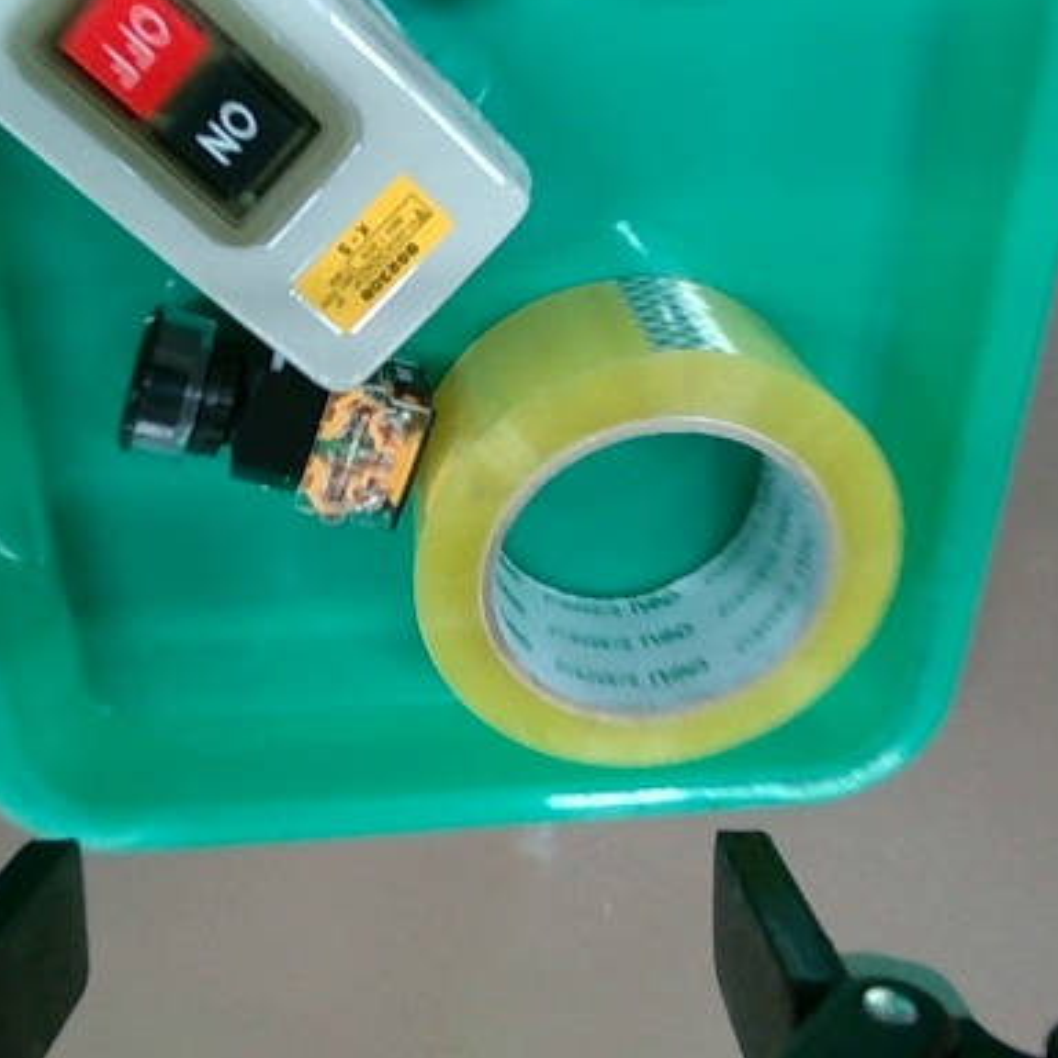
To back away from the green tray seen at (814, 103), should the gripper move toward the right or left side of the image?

left

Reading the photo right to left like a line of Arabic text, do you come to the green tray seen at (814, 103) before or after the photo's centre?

before

